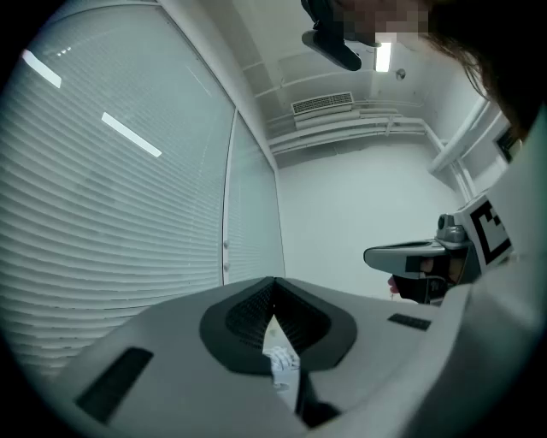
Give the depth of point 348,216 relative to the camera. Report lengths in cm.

It's roughly 149.2 cm from the lens.

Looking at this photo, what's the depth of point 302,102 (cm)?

The camera is 138.4 cm from point 302,102.

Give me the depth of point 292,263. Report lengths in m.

Its depth is about 1.480 m.

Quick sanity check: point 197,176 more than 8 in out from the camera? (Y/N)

Y

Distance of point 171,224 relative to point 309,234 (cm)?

Close to 143.8 cm.

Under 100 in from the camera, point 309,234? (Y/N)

Y

